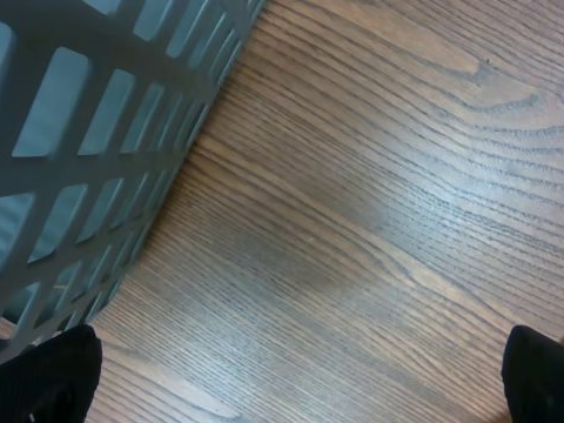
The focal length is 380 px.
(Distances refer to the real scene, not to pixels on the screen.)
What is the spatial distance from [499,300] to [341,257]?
0.346 ft

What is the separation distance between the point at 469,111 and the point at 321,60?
96 mm

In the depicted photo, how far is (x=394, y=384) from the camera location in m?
0.256

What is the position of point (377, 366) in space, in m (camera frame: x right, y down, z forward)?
(0.065, 0.105, 0.256)

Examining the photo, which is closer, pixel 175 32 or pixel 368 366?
pixel 175 32

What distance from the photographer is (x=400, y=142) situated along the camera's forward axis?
0.773 feet

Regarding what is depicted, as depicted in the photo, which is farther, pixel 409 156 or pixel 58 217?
pixel 409 156

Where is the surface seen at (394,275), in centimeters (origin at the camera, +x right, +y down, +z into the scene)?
(7.3, 4.2, 24.6)

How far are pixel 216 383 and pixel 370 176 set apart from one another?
181mm

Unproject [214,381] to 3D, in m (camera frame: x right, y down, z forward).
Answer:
(-0.048, 0.122, 0.274)

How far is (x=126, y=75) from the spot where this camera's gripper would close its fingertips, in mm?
93

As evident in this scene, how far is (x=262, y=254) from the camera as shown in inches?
10.11

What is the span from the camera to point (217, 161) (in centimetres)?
25.3

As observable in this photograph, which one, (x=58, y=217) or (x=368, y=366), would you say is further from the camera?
(x=368, y=366)

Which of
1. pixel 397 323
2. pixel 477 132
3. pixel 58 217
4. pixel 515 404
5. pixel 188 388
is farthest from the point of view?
pixel 188 388

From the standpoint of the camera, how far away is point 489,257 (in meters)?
0.236

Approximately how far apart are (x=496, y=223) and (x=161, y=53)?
213 millimetres

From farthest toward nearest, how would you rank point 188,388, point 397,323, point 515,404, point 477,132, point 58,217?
point 188,388 > point 397,323 > point 477,132 > point 58,217 > point 515,404

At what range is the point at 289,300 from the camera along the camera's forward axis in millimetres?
258

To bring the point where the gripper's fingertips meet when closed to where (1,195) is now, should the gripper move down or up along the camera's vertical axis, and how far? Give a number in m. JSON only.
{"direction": "up", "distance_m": 0.038}

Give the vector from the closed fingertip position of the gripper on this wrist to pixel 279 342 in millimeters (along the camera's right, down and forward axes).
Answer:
(-5, 57, 168)

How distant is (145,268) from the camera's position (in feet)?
0.887

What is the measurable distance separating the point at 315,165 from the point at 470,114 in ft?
0.327

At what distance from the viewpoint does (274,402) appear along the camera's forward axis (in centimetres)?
27.0

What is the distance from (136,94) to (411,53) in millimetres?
172

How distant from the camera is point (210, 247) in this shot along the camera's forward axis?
10.29 inches

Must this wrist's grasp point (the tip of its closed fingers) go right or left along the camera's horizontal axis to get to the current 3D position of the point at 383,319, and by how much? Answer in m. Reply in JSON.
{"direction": "right", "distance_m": 0.065}
